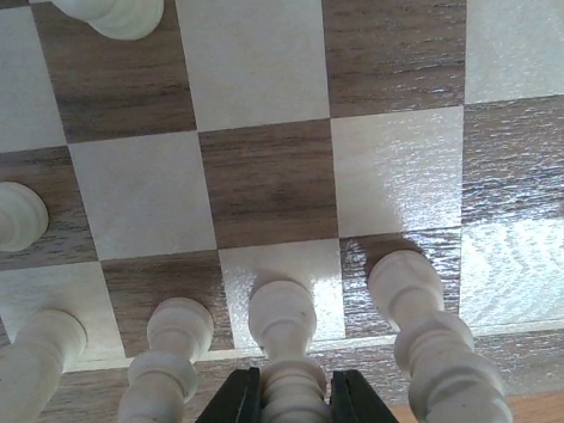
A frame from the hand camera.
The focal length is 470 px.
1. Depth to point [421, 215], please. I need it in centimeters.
11.4 centimeters.
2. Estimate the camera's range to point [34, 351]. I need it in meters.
About 0.109 meters from the camera.
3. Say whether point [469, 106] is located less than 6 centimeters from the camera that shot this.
no
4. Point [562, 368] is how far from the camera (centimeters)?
Roughly 12.8 centimeters from the viewpoint.
